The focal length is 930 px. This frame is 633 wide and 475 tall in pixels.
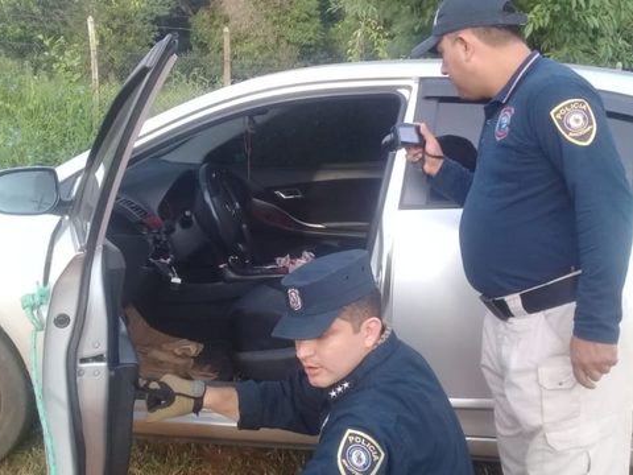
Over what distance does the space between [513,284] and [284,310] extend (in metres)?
1.33

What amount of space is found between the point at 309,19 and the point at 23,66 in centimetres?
981

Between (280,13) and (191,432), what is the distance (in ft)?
65.3

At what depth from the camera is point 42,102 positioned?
9.31 m

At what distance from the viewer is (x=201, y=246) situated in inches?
164

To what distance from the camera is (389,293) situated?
270 cm

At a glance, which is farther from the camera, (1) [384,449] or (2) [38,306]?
(2) [38,306]

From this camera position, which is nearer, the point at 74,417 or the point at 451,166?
the point at 74,417

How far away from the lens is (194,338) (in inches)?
154

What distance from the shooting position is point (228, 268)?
165 inches

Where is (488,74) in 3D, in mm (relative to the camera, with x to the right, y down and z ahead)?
(441, -418, 2374)

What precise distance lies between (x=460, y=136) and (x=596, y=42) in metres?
3.77

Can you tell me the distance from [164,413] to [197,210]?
6.42 ft

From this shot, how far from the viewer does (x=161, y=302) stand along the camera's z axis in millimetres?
3892

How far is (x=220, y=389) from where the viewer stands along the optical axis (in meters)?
2.31

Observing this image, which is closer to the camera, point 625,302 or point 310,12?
point 625,302

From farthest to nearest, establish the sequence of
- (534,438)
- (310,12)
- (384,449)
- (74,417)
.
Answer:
1. (310,12)
2. (534,438)
3. (74,417)
4. (384,449)

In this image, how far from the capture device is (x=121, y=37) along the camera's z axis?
19.9 metres

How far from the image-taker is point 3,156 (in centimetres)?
769

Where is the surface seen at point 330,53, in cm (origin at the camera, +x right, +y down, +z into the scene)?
(33, -439, 2214)

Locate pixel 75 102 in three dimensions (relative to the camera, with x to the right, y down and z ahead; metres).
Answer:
(-2.34, -1.32, 9.08)

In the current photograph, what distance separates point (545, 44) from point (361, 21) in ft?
6.90

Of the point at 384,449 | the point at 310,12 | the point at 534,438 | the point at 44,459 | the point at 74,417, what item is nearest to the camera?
the point at 384,449
